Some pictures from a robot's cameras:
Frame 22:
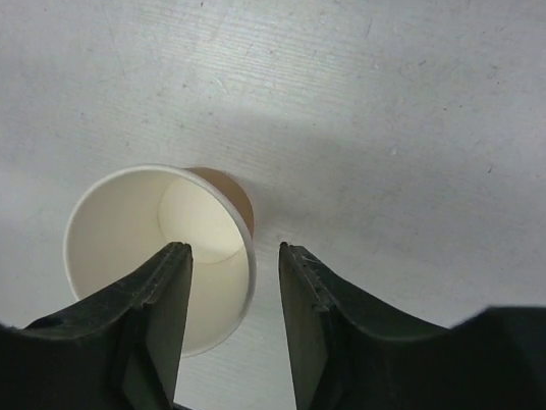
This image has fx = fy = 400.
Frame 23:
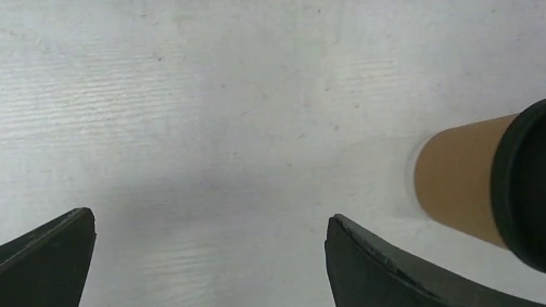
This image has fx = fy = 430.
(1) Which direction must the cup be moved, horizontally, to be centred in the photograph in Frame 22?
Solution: right
